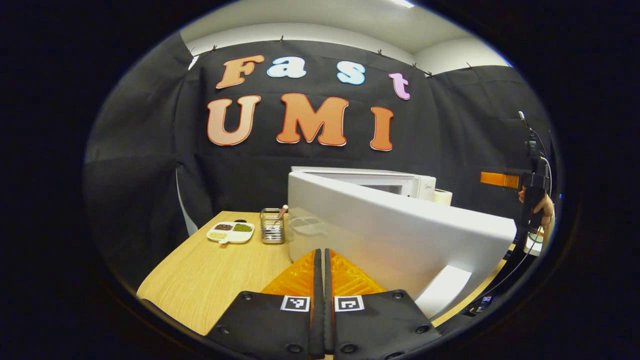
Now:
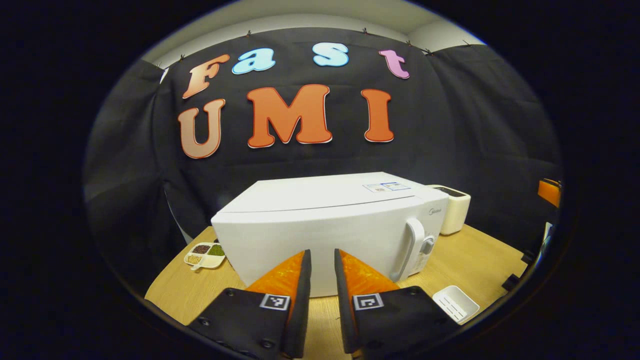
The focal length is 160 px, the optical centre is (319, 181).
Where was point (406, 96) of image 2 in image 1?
[405, 114]
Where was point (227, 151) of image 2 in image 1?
[253, 143]
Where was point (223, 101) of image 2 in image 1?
[258, 98]
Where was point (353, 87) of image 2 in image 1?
[365, 103]
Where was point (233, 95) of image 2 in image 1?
[267, 94]
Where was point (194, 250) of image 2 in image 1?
[215, 228]
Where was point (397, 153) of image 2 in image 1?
[393, 161]
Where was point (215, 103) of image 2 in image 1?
[250, 98]
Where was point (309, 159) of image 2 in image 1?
[325, 157]
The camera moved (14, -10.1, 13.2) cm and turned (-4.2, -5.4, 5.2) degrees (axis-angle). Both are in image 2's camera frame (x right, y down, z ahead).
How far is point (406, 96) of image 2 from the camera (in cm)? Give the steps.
Match in image 1: (405, 114)
Lens distortion: too large to triangulate
Depth: about 62.8 cm
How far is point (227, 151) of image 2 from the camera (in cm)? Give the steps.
Match in image 1: (253, 143)
Lens distortion: too large to triangulate
Depth: about 63.9 cm
